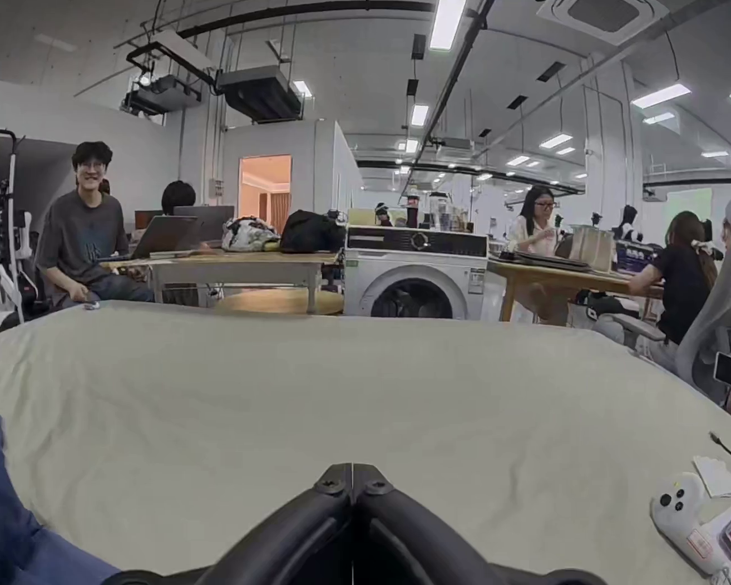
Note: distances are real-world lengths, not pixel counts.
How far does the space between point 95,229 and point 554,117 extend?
27.539 feet

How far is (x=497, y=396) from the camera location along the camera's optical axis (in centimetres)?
47.7

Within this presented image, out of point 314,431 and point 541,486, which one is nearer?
point 541,486

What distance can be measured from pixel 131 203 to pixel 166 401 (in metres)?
5.47

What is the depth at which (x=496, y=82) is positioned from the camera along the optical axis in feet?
20.57

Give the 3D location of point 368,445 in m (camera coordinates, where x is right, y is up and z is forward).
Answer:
(0.004, -0.181, 0.346)

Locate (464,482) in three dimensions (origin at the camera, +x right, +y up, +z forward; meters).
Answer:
(0.108, -0.197, 0.284)

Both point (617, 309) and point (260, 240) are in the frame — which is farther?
point (617, 309)

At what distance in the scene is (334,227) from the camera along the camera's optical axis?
4.039 ft

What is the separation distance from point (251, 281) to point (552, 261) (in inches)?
51.38

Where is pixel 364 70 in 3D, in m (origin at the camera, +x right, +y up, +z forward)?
(0.038, 5.123, 6.199)

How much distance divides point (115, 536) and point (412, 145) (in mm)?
8623

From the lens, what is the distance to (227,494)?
0.801 ft

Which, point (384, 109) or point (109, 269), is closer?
point (109, 269)

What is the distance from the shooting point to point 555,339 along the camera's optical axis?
0.83 metres

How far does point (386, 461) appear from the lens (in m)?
0.32

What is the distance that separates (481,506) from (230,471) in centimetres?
26.3

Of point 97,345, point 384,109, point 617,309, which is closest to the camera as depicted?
point 97,345

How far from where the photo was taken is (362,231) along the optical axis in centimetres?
125.1

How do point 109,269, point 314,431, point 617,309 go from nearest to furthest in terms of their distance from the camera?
point 314,431, point 109,269, point 617,309

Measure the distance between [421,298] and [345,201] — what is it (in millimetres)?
6130

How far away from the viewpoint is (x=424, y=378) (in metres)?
0.54

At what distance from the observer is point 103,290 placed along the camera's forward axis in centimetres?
124.3
